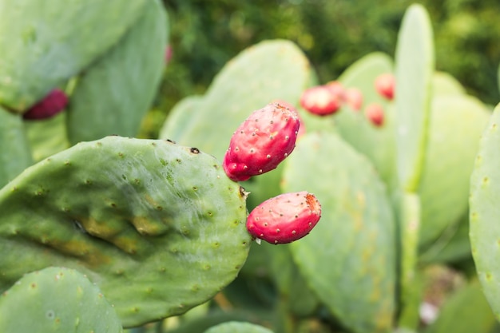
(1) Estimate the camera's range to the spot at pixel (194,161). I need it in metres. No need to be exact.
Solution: 0.87 metres
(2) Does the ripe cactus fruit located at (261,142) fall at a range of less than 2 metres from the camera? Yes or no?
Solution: yes
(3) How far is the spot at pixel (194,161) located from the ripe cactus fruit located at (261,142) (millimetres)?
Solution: 63 millimetres
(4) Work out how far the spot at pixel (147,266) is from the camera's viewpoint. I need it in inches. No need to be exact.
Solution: 37 inches
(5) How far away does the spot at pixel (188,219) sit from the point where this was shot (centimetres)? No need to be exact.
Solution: 89 centimetres
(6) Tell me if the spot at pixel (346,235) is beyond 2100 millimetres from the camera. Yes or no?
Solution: no
